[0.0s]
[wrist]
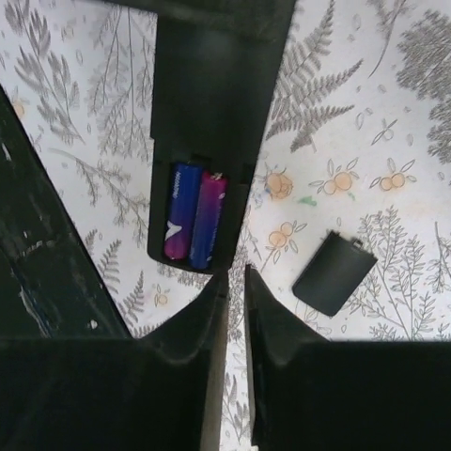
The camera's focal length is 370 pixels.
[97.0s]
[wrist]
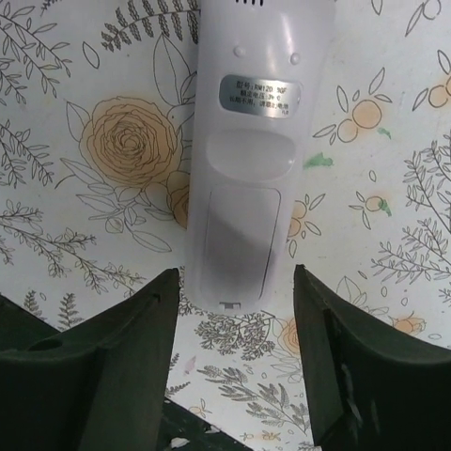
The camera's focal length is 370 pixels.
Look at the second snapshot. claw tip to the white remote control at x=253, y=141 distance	5.4cm.
